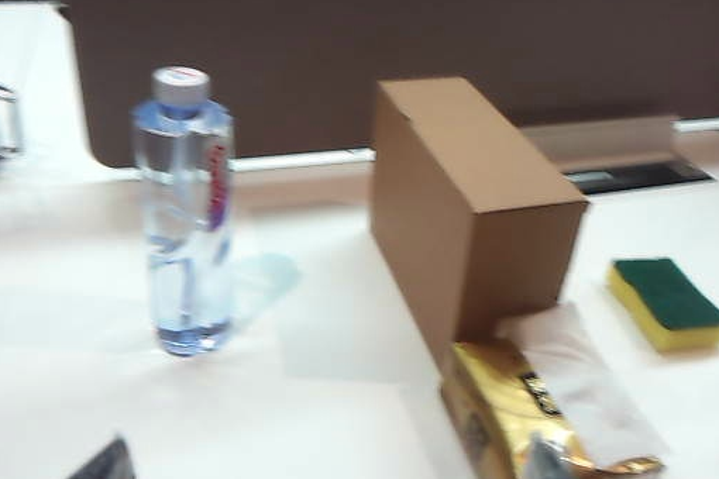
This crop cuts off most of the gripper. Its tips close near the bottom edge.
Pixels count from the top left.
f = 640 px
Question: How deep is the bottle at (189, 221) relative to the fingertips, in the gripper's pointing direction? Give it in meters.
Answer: 0.333 meters along the approach axis.

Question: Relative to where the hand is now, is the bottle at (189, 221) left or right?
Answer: Confirmed: left.

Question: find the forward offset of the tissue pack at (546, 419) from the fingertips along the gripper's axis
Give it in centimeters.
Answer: 24.2 centimeters forward.

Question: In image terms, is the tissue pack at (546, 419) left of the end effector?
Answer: Nope.

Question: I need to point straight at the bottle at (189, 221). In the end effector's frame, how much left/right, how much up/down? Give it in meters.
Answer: Move the gripper 0.138 meters left and 0.154 meters down.

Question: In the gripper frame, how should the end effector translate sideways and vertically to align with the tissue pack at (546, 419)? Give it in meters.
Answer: It's 0.112 meters right and 0.251 meters down.

